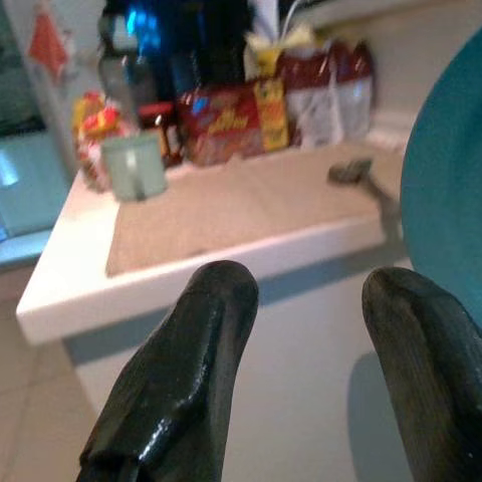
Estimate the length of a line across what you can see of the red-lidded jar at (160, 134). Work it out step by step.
Actual size ≈ 10.5 cm
Endpoints: (155, 103), (166, 166)
Apparent size = sqrt((166 - 155)^2 + (166 - 103)^2) = 64 px
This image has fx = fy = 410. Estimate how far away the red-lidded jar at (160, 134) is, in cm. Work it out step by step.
Depth = focal length * actual size / apparent size = 410 * 10.5 / 64 = 67.3 cm
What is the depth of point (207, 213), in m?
0.456
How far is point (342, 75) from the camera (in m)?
0.683
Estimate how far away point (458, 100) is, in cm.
24.2
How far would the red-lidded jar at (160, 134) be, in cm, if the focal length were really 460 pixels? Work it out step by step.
Depth = focal length * actual size / apparent size = 460 * 10.5 / 64 = 75.5 cm
